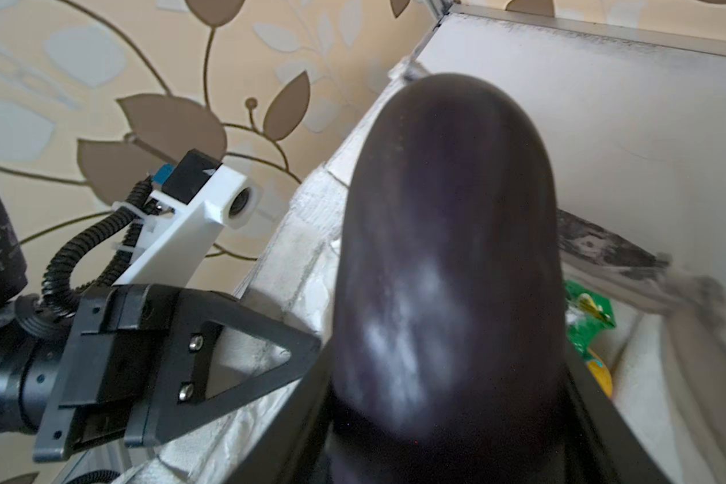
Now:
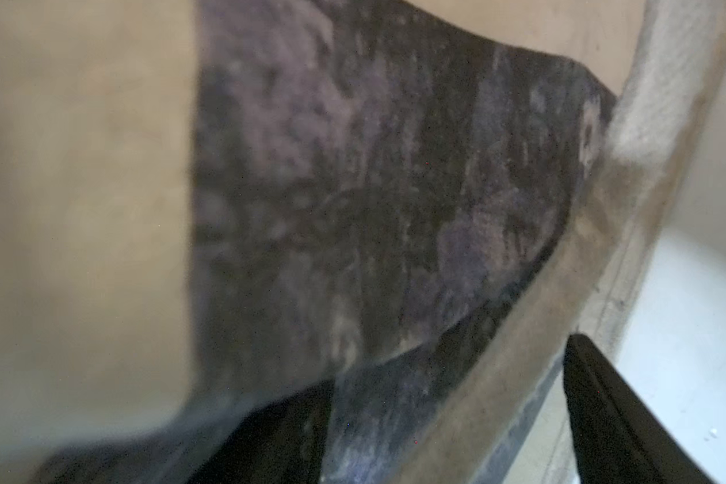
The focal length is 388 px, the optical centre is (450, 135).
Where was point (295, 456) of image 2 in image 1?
on the gripper
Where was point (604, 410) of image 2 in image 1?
on the gripper
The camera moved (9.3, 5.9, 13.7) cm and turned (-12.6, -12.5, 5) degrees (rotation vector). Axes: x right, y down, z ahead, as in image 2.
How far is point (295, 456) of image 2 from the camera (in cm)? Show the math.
Same point in image 1: it moves with the camera, so can't triangulate
Depth ≈ 6.1 cm
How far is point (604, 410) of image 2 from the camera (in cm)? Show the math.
Same point in image 1: it moves with the camera, so can't triangulate
Depth ≈ 7.6 cm
